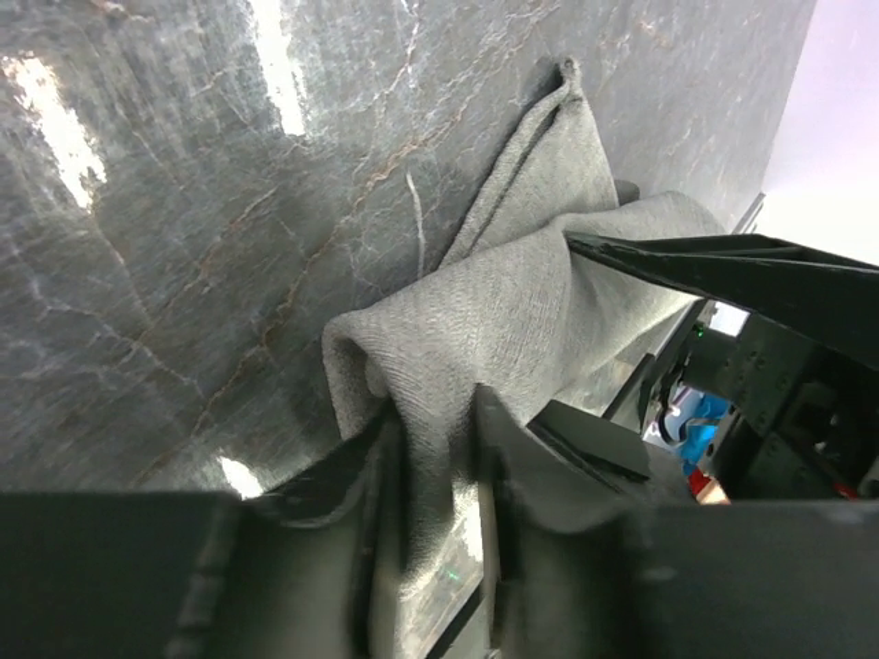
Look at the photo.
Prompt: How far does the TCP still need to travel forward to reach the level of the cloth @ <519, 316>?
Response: 2.7 centimeters

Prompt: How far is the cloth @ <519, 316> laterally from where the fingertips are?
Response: 2.4 centimeters to the right

